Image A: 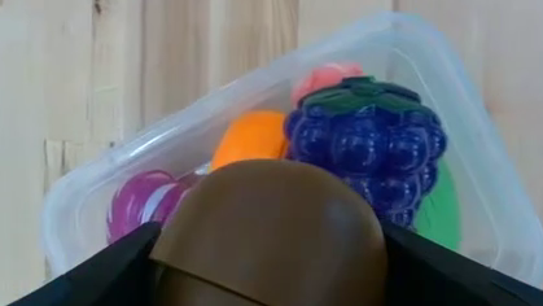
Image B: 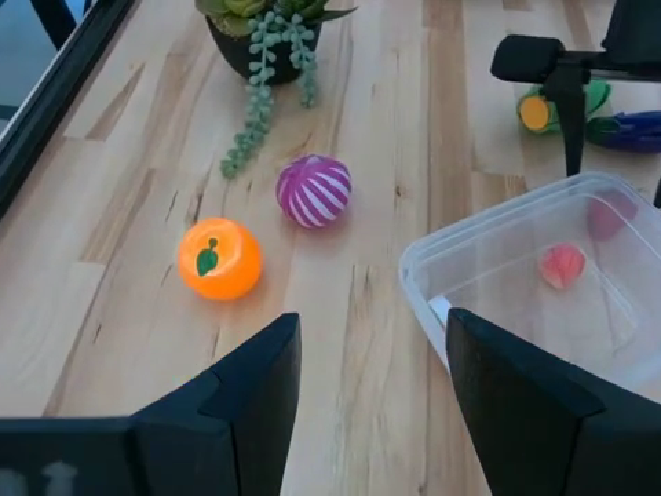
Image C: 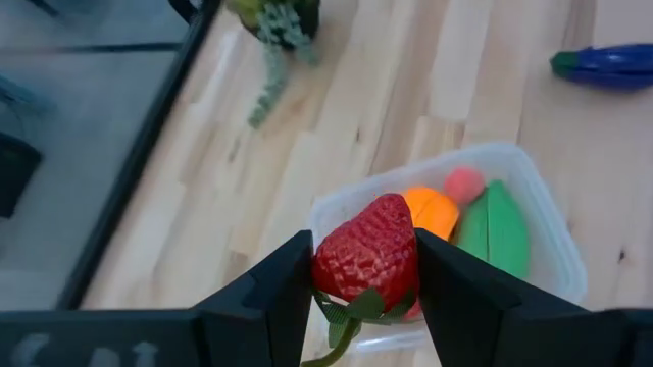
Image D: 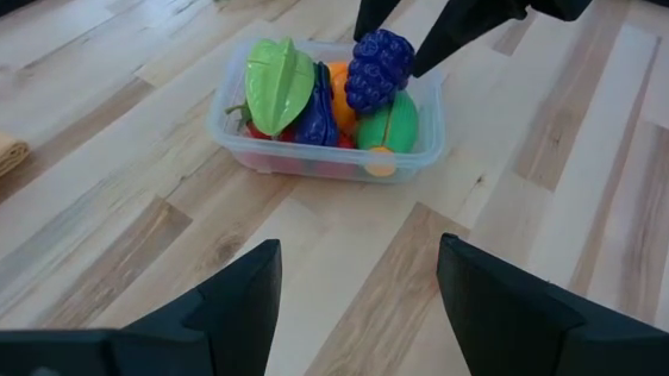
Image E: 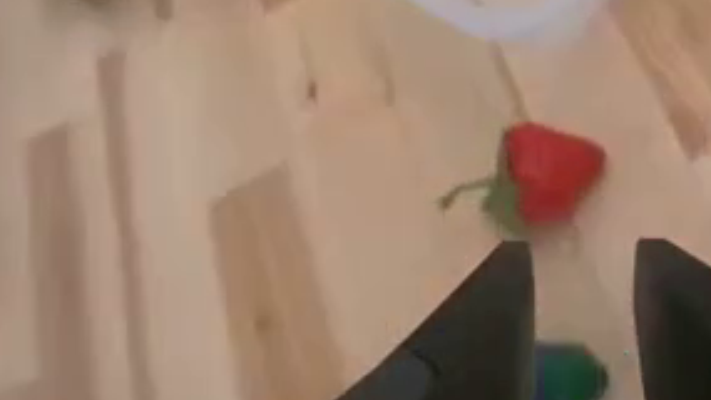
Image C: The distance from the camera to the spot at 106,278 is 41.9 centimetres.
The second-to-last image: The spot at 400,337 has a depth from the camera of 25.3 centimetres.
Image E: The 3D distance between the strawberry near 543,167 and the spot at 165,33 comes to 20.7 centimetres.
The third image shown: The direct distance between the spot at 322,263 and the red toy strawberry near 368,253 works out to 1.3 centimetres.
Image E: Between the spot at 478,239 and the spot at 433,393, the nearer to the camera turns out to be the spot at 433,393.
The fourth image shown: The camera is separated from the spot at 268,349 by 9.2 centimetres.
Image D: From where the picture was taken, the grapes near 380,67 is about 27.8 centimetres away.
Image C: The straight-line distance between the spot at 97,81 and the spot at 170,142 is 219.1 centimetres.
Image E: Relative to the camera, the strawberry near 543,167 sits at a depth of 25.6 centimetres.
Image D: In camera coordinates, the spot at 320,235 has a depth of 29.1 centimetres.
